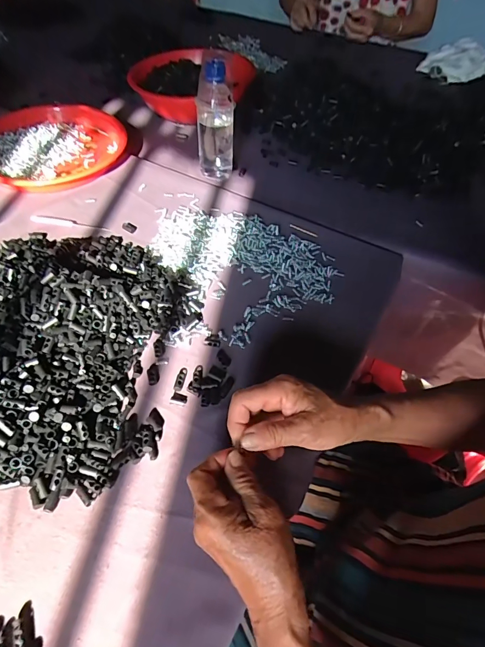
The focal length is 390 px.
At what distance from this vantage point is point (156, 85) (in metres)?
0.768

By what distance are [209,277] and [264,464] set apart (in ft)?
0.859

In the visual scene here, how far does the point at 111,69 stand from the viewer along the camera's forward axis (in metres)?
0.982

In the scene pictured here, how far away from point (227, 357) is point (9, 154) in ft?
1.774

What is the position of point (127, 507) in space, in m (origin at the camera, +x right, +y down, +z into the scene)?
(-0.104, 0.166, 0.342)

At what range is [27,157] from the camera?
66.0 cm

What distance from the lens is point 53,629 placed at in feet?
0.938

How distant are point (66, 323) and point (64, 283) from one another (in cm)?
4.9

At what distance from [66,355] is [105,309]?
0.068m

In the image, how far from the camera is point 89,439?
36.3 cm

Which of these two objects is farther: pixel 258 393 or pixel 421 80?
pixel 421 80

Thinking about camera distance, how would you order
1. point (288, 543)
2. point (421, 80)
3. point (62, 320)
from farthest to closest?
point (421, 80), point (62, 320), point (288, 543)

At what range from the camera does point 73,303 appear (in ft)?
1.418

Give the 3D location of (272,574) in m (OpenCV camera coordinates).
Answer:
(0.020, 0.169, 0.254)

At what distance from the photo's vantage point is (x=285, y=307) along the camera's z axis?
1.643ft

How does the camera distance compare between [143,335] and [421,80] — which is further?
[421,80]

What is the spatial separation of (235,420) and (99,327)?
207 millimetres

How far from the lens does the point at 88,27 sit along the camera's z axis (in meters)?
1.123

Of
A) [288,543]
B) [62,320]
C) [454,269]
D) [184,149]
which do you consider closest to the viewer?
[288,543]

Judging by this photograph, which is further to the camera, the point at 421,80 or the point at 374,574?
the point at 421,80

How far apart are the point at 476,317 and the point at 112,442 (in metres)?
0.557

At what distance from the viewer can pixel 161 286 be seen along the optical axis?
18.96 inches

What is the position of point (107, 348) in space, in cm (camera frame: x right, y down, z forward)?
(-15.0, 2.8, 42.8)
